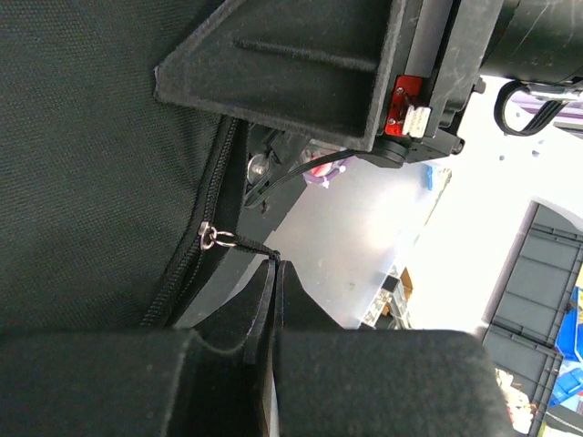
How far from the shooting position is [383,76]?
103 millimetres

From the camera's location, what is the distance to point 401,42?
0.11 m

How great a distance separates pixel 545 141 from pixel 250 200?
246 millimetres

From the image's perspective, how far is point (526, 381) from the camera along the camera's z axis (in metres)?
2.03

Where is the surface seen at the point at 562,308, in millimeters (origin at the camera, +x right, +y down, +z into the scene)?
(1585, 504, 2086)

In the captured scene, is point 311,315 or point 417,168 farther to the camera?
point 417,168

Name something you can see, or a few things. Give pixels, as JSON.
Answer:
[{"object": "small metal ring", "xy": [209, 238]}]

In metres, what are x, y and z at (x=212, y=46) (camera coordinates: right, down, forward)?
(-0.028, -0.061, 0.122)

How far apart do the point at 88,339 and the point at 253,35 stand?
0.365 feet

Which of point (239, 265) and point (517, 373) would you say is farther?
point (517, 373)

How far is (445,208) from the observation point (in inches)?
36.86

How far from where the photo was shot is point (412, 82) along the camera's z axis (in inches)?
4.52

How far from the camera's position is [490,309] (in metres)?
2.22

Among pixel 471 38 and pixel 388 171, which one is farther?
pixel 388 171

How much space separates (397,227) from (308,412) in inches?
26.99

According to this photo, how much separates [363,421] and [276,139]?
12.35 inches

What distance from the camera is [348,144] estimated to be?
4.60 inches

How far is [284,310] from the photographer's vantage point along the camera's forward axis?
91mm
